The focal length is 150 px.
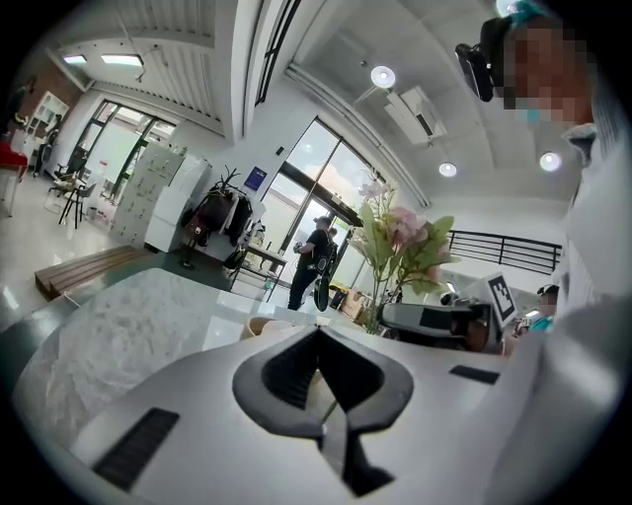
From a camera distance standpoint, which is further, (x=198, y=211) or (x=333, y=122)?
(x=333, y=122)

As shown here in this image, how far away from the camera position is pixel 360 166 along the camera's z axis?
13.665 feet

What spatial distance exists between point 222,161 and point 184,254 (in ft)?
6.474

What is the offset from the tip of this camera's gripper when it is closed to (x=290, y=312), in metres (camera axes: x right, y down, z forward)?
(-0.129, 0.246, 0.593)

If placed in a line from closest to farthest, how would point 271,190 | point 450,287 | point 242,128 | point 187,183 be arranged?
1. point 187,183
2. point 242,128
3. point 271,190
4. point 450,287

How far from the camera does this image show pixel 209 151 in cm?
227.4

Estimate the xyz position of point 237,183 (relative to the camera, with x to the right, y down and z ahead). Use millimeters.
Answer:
(-1560, -1373, 2646)

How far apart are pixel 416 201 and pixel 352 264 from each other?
12.131 ft

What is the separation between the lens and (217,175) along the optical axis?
2444mm

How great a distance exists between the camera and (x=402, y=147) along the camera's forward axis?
4.099m

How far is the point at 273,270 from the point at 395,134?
5.664 meters

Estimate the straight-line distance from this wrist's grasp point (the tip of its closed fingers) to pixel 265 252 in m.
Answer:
2.406

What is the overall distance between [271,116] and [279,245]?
308.5cm

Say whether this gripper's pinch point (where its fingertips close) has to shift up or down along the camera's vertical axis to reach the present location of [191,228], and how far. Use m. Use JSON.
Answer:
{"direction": "up", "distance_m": 0.417}

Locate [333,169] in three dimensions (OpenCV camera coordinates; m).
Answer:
(0.498, -2.292, 3.779)

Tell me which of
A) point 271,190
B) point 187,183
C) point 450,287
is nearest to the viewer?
point 187,183

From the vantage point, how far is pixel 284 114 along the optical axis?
2779mm

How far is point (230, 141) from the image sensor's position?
2.364 metres

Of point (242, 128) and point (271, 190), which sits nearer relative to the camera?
point (242, 128)

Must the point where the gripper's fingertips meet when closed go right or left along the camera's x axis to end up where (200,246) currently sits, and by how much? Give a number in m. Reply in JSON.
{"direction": "left", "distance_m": 1.809}

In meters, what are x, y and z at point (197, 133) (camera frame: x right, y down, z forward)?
(-2.401, -2.416, 2.057)

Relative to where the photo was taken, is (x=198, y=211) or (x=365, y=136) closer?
(x=198, y=211)

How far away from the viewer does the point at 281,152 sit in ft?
9.670

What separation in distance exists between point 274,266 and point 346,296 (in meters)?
2.245

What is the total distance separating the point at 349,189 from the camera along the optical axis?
4079 millimetres

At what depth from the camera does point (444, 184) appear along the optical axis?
14.391 feet

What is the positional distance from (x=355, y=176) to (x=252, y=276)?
12.873ft
